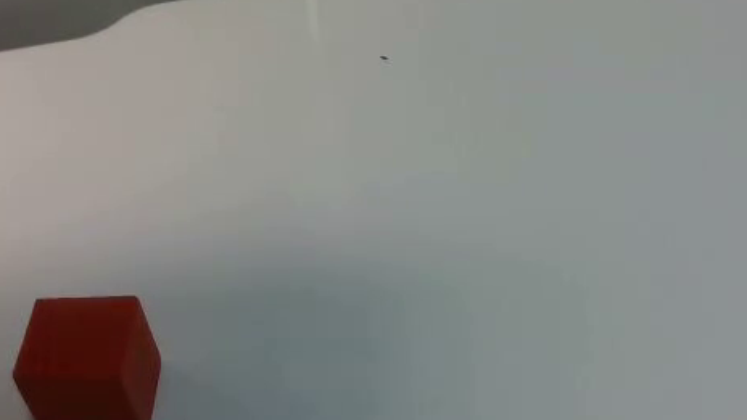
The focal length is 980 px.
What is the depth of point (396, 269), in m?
0.55
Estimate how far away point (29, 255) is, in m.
0.57
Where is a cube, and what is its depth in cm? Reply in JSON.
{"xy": [87, 367], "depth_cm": 44.6}
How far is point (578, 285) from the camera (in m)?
0.54
